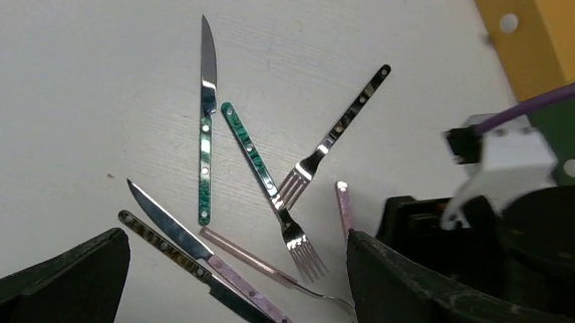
(1) Which way is the dark patterned handle @ (363, 97), left or right of the gripper jaws?
Solution: right
(2) depth from camera for the teal-handled knife @ (208, 49)
In cm, please. Digits only.
Solution: 44.0
(3) Looking down from my wrist, is the teal-handled knife @ (208, 49) off to my left? Write 1 for yes and 0 for no.
Solution: 1
(4) How much further along its pointing direction must the tool tip go to reach the level of the dark patterned handle @ (363, 97) (cm)? Digits only.
Solution: 29.2
